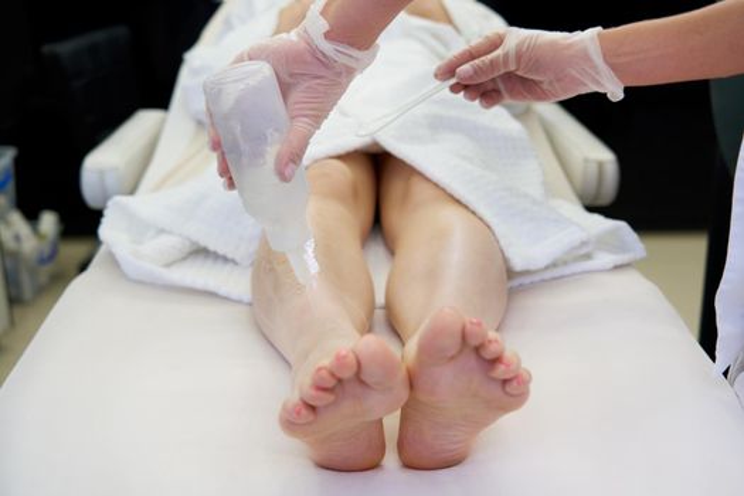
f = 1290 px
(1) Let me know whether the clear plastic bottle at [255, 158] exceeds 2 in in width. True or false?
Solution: true
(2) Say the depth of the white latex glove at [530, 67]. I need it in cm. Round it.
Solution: 146 cm
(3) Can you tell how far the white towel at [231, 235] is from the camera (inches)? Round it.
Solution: 63 in
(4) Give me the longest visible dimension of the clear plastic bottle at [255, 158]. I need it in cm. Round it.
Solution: 22 cm
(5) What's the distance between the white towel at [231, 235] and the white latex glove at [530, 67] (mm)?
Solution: 426 mm
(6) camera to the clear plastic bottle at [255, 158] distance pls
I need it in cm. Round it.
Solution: 123 cm
